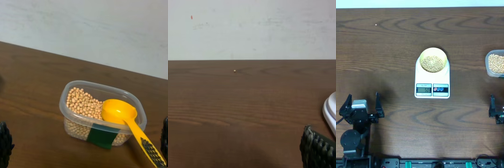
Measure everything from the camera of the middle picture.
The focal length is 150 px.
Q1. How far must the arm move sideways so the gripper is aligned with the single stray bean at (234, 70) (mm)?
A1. 12 right

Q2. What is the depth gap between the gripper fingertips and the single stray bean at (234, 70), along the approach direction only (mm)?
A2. 430

